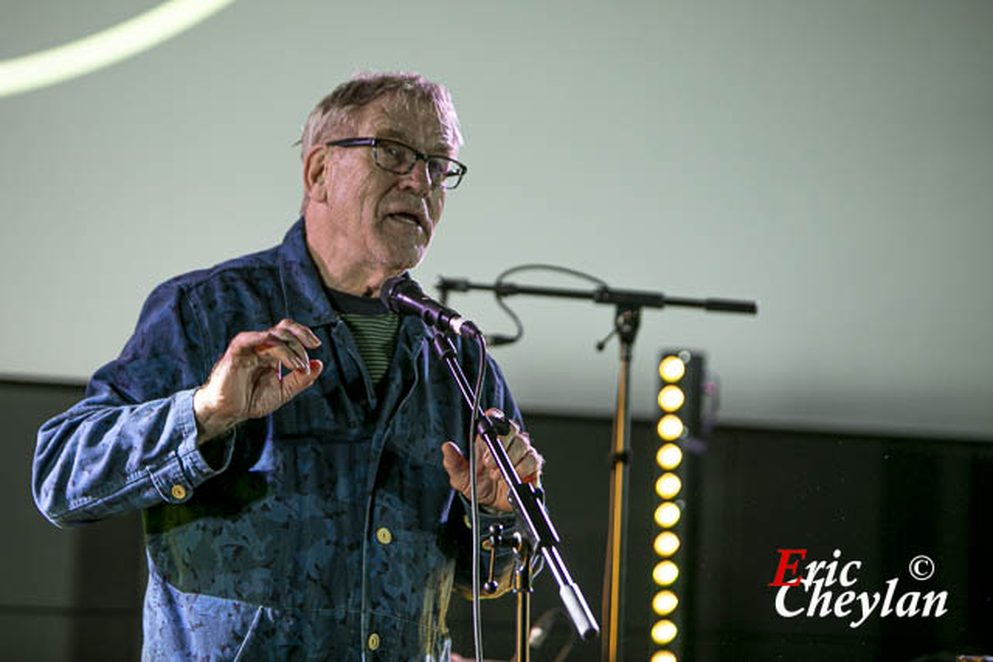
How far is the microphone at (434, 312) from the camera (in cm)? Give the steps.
Opposite edges: (390, 279), (472, 338)
Real size across the view ~ 12.7 cm
Apparent size = sqrt((472 - 390)**2 + (338 - 279)**2) = 101 px
Focal length ~ 3560 px
Depth = focal length * real size / apparent size = 3560 * 12.7 / 101 = 447.6 cm
